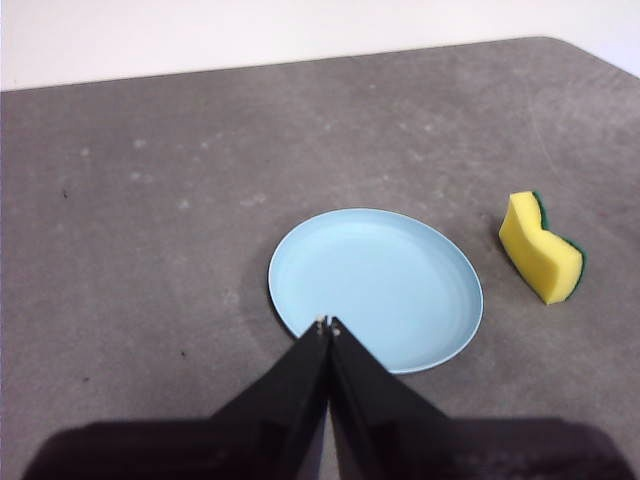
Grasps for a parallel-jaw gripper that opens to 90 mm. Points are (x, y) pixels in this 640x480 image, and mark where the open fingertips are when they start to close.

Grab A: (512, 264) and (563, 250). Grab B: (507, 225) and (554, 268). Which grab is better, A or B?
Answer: A

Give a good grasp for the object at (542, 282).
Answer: [[492, 237], [553, 226]]

